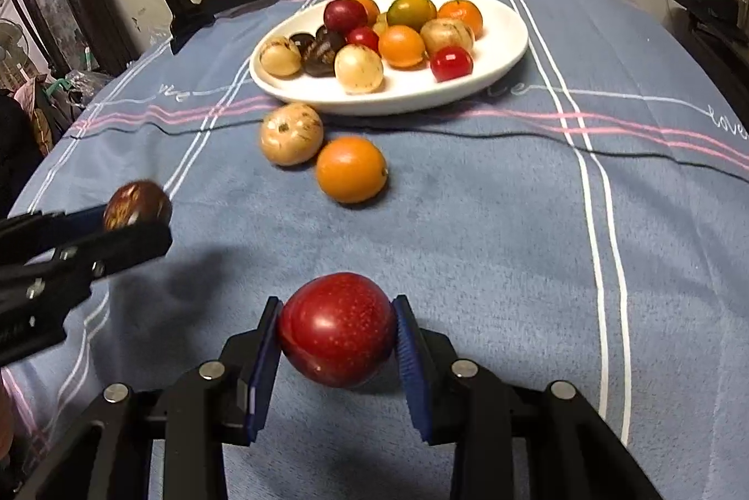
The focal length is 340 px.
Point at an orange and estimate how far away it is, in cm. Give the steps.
Position in the image: (351, 169)
Edge pixels: (316, 169), (387, 169)
Apparent size = 387 − 316 = 71 px
Actual size ≈ 3.9 cm
Distance from the camera = focal length × actual size ÷ apparent size = 340 × 3.9 ÷ 71 = 18.7 cm
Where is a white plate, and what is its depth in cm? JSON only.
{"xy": [501, 45], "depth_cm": 24.1}
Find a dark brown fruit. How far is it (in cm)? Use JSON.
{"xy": [141, 201], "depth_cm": 13.5}
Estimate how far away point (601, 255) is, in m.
0.13
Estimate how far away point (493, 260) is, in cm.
15.2
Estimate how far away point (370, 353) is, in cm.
9.3
